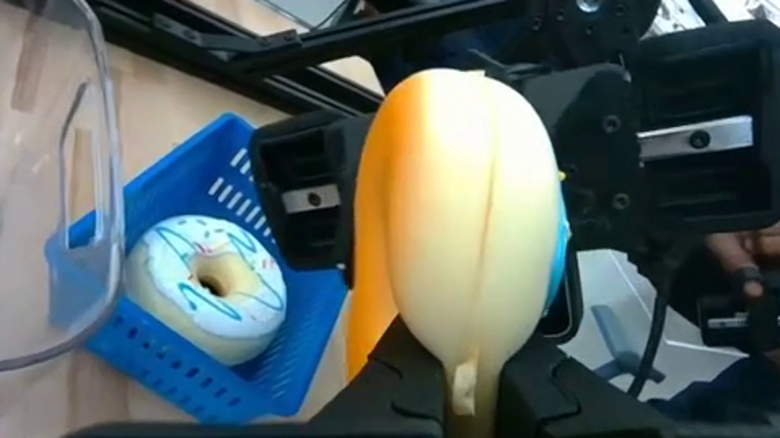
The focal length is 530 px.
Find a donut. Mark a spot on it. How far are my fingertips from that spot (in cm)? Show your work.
Where the fingertips would meet: at (454, 310), depth: about 11.0 cm
Donut: at (202, 279), depth: about 26.7 cm
Forward = object depth - fingertip depth = 26.7 - 11.0 = 15.7 cm
Right of the fingertips: about -11.3 cm
Down from the fingertips: about 1.2 cm
Total distance = sqrt(forward^2 + right^2 + down^2) = sqrt(15.7^2 + (-11.3)^2 + 1.2^2) = 19.4 cm
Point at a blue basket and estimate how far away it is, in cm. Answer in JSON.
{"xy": [196, 183], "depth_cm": 31.3}
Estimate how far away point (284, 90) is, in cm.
44.7
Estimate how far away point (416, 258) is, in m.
0.083
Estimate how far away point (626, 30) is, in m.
0.223
